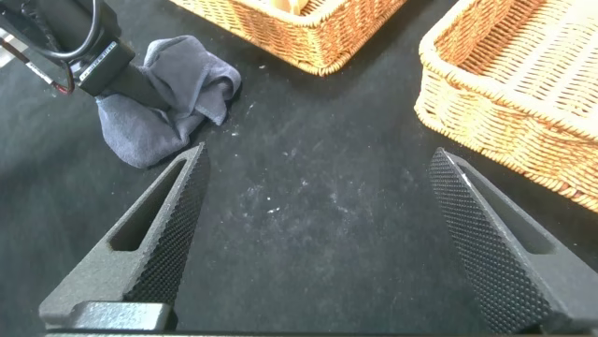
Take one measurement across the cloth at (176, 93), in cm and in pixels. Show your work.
Real span ≈ 14.4 cm
Opposite edges: (117, 155), (213, 55)
Span in pixels = √((213 − 117)² + (155 − 55)²) = 139 px
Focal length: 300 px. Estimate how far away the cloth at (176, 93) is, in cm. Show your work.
Distance = focal length × real span / span in pixels = 300 × 14.4 / 139 = 31.1 cm
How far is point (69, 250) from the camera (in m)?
0.307
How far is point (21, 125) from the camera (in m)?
0.442
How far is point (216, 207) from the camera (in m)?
0.282
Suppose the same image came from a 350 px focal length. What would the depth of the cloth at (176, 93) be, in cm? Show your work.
Distance = focal length × real span / span in pixels = 350 × 14.4 / 139 = 36.3 cm
